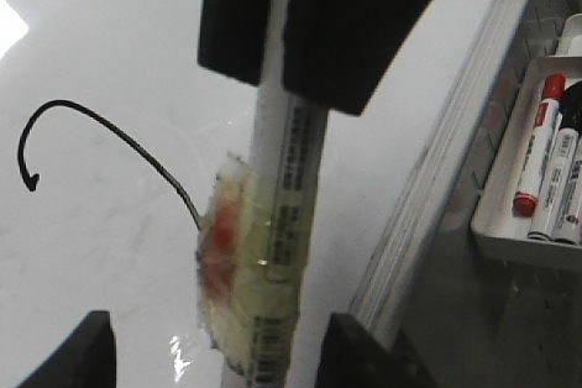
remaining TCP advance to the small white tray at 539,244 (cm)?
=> Approx. 26.8 centimetres
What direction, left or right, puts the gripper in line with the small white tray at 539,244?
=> Right
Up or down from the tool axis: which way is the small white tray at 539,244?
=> Down
